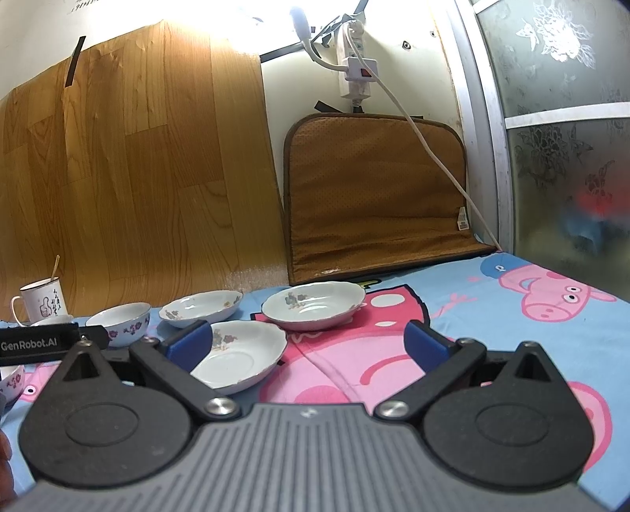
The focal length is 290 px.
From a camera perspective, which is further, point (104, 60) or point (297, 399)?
point (104, 60)

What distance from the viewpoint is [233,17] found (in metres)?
0.41

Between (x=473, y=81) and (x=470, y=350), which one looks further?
(x=473, y=81)

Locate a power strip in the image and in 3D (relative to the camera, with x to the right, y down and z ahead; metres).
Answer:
(354, 65), at (0.077, -0.315, 0.413)

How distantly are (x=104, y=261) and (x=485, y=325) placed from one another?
61.7cm

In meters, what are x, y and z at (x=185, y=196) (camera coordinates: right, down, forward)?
(-0.219, -0.102, 0.482)

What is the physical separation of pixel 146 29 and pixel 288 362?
2.070 ft

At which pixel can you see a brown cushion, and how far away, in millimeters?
(378, 197), 516 millimeters

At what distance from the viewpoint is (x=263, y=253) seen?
525 mm

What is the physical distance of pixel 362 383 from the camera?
19.9 cm

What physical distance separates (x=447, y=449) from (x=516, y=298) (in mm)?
306

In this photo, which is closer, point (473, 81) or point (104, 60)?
point (104, 60)

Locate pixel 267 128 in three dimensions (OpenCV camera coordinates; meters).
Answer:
(-0.073, -0.221, 0.478)

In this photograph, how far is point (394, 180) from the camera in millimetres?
514

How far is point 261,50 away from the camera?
44.3cm

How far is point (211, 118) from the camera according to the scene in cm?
45.5

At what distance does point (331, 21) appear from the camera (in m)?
0.42

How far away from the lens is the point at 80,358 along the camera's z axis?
0.06m

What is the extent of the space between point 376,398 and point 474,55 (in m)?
0.68
